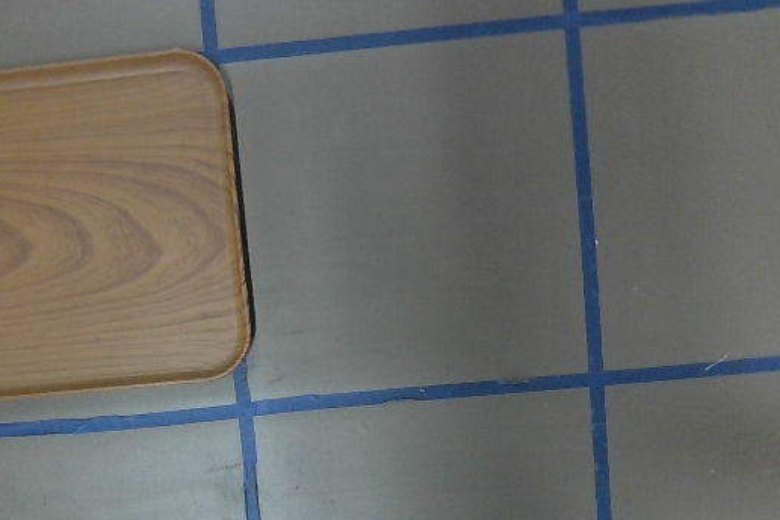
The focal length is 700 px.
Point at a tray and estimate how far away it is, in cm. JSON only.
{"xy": [26, 230], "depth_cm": 48.5}
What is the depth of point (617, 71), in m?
0.47
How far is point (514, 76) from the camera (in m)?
0.47
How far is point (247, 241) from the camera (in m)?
0.48
